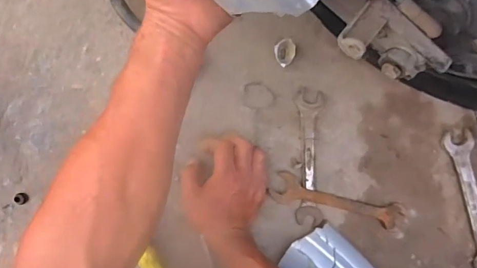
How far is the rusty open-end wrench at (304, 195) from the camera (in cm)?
54.9
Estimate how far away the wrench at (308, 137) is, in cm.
54.8
